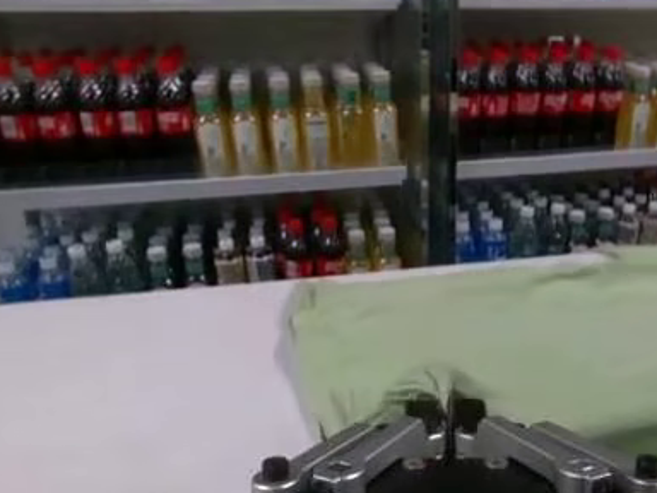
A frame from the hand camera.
Which one is farther, camera-wise: the point at x=134, y=409 or the point at x=57, y=93?
1. the point at x=134, y=409
2. the point at x=57, y=93
Answer: 2
Could you work out the distance between the point at x=315, y=295 and the point at x=134, y=409?
1. 80.6 centimetres
2. 17.3 centimetres
3. 8.0 centimetres
4. 37.4 centimetres
Answer: 2
How far back from the lens is the point at x=654, y=16?
1. 148.2 centimetres
2. 232.1 centimetres
Answer: 1
how far is it the point at x=654, y=16 to the point at x=495, y=84
1. 31.3 centimetres
2. 68.1 centimetres
Answer: 2
Now determine: the point at x=495, y=84 or the point at x=609, y=259, which is farther from the camera?
1. the point at x=495, y=84
2. the point at x=609, y=259
Answer: 1
